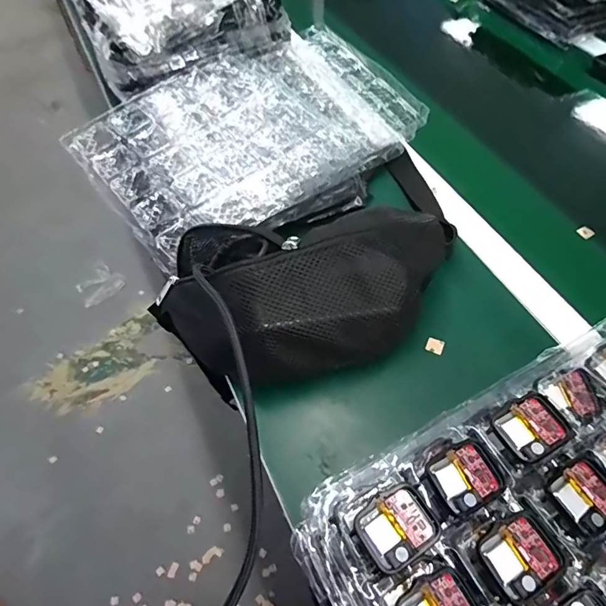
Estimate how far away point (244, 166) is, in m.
0.526
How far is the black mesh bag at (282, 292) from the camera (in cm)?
41.2
